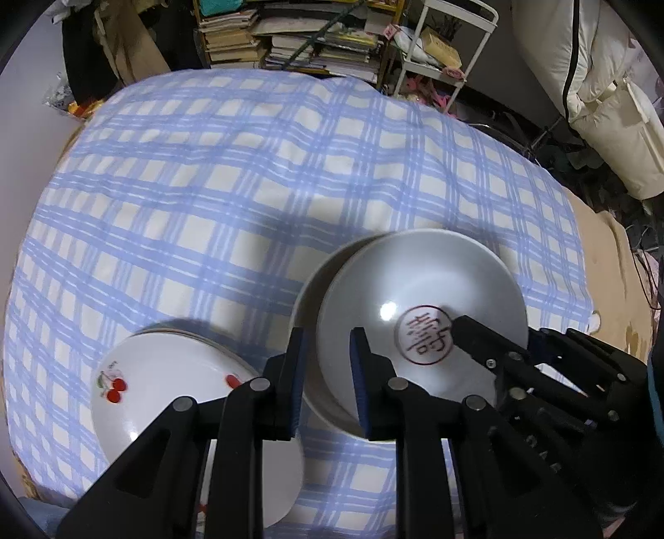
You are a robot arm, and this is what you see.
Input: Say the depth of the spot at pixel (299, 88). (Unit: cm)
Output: 26 centimeters
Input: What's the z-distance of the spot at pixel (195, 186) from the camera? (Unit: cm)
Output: 21 centimeters
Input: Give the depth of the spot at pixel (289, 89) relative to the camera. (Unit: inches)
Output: 10 inches
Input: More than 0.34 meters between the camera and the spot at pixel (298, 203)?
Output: No
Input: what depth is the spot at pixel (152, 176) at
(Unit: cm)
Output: 21 centimeters
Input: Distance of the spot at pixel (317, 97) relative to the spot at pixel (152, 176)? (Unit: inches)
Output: 8 inches
